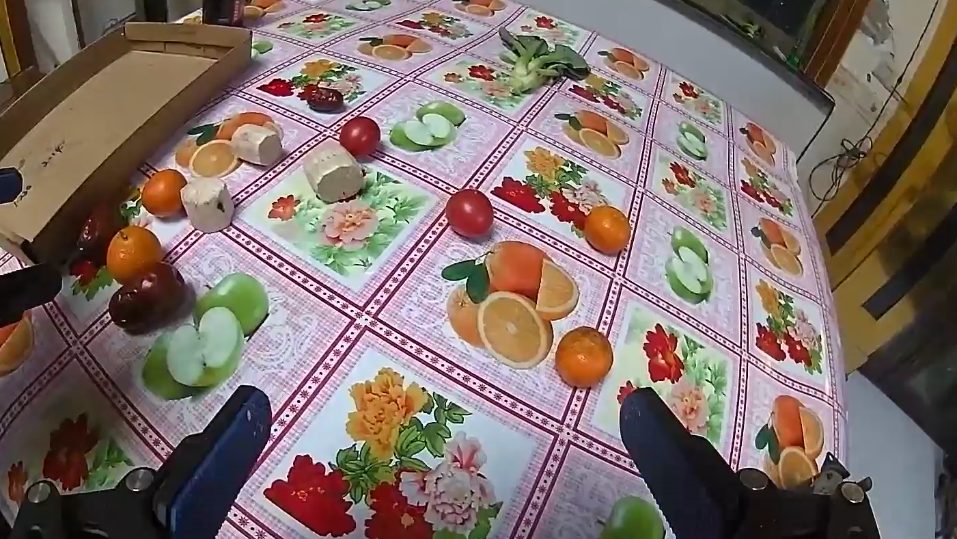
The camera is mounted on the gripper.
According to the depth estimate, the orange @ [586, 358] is 8.1 in from the camera.
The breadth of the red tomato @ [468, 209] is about 1.2 in.
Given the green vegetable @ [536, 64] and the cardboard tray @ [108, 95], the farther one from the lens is the green vegetable.
